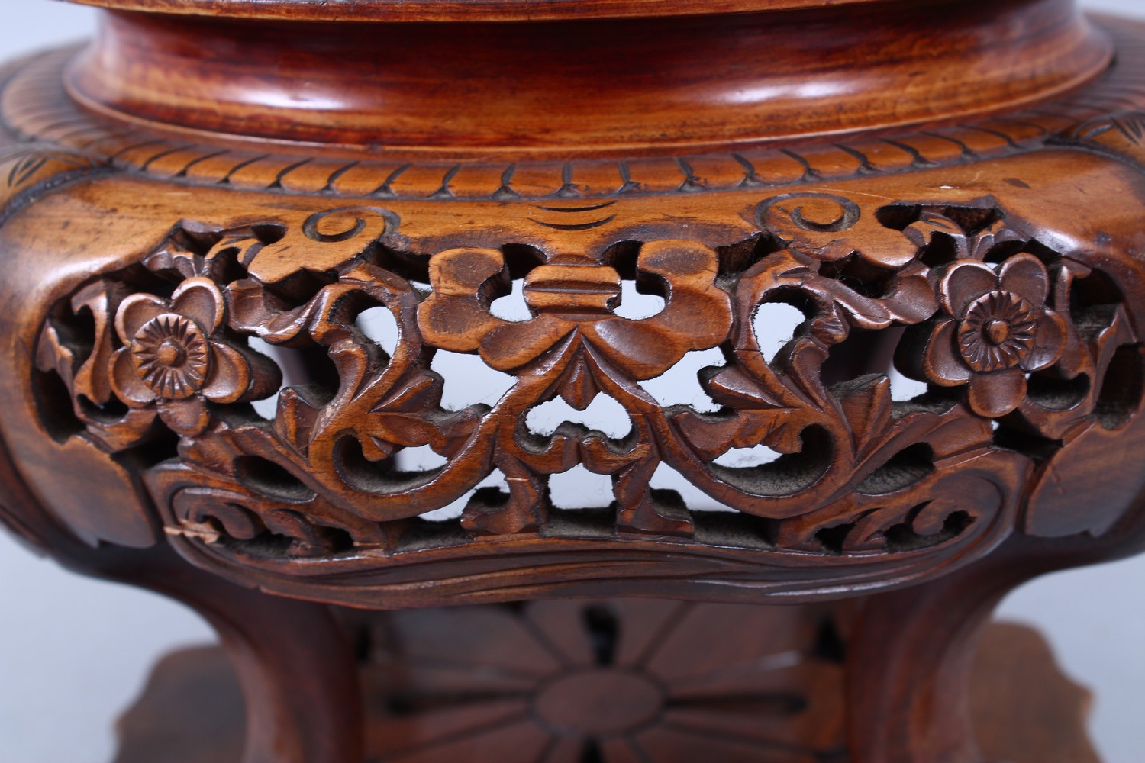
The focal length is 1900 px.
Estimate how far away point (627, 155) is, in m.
0.343
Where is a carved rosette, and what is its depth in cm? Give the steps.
Location: (993, 332)
Opposite edges: (970, 406), (1027, 254)
Size in the image = √((1027 - 970)² + (406 - 254)²) = 162 px
Real size ≈ 2.8 cm
Depth = focal length × real size / size in the image = 1900 × 2.8 / 162 = 32.8 cm
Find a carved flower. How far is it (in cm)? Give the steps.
Location: (578, 308)
Opposite edges: (420, 310), (730, 308)
Size in the image = √((730 - 420)² + (310 - 308)²) = 310 px
Real size ≈ 5.1 cm
Depth = focal length × real size / size in the image = 1900 × 5.1 / 310 = 31.3 cm
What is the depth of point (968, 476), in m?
0.344
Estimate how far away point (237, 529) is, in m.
0.352
